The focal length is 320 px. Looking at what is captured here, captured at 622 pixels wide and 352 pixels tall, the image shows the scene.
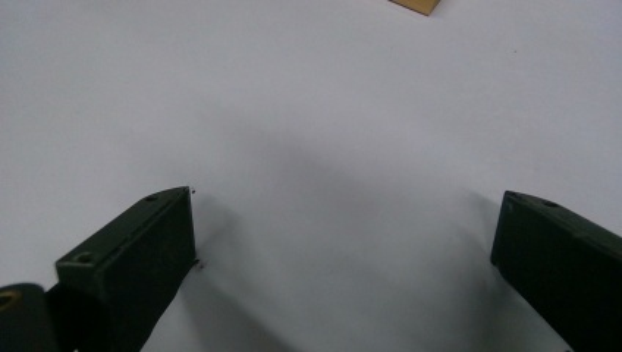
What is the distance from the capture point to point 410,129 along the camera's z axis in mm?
124

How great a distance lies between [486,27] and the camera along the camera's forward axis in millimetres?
149

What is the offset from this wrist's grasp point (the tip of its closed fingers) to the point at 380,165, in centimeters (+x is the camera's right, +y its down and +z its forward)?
(1.7, -1.0, 0.5)

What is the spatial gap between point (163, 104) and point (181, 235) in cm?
7.2

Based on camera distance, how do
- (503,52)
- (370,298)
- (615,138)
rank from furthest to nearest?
1. (503,52)
2. (615,138)
3. (370,298)

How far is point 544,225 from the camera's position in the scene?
0.07m

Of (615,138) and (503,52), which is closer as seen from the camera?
(615,138)

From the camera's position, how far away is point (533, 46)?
14.4cm

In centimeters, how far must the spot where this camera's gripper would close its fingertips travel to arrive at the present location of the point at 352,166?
1.3

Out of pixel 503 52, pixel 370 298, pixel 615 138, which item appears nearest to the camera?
pixel 370 298

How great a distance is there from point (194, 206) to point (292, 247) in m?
0.04

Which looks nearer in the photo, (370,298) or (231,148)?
(370,298)

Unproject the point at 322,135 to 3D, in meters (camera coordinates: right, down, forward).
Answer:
(0.004, -0.015, 0.122)

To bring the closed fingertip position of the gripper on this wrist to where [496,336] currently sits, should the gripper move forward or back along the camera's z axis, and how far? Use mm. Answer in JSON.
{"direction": "back", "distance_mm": 32}

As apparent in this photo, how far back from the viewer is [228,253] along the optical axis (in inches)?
3.74

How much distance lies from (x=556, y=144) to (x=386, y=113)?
0.07m

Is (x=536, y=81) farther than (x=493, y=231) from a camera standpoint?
Yes

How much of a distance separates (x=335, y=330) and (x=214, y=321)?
3.6 cm

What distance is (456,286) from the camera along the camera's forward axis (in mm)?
99

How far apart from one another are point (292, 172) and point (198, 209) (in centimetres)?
3.5

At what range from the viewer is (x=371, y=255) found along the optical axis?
0.10 metres

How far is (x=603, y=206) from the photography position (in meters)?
0.11

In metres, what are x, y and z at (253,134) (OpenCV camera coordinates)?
(-0.022, -0.016, 0.123)

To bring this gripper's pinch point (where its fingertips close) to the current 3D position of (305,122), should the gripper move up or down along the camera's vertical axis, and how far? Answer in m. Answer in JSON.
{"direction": "up", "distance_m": 0.027}

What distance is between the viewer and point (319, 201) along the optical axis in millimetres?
111

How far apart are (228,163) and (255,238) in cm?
3.0

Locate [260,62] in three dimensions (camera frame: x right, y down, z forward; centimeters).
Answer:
(-2.2, -5.0, 13.9)
